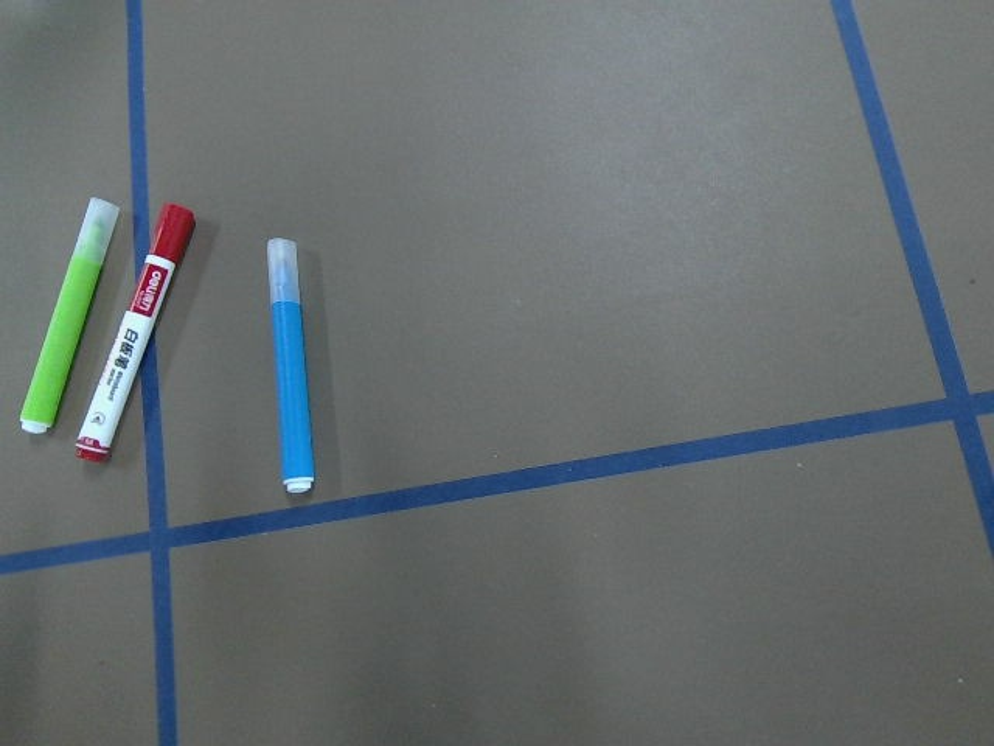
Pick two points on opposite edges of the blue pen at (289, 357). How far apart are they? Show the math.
True span: about 13.5 cm
Edges: (282, 238), (299, 492)
Apparent span = sqrt((299 - 282)^2 + (492 - 238)^2) = 255 px
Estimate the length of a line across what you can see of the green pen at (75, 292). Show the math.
True span: about 13.4 cm
Edges: (32, 433), (104, 200)
Apparent span = sqrt((104 - 32)^2 + (433 - 200)^2) = 244 px
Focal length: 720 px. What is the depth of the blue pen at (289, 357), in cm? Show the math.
Depth = focal length * true span / apparent span = 720 * 13.5 / 255 = 38.1 cm
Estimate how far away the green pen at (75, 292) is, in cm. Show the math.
Depth = focal length * true span / apparent span = 720 * 13.4 / 244 = 39.5 cm
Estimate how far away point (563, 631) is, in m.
0.331
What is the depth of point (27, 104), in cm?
44.0
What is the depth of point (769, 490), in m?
0.331
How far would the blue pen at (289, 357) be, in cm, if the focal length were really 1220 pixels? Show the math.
Depth = focal length * true span / apparent span = 1220 * 13.5 / 255 = 64.6 cm
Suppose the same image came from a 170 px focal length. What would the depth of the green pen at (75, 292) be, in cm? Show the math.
Depth = focal length * true span / apparent span = 170 * 13.4 / 244 = 9.3 cm
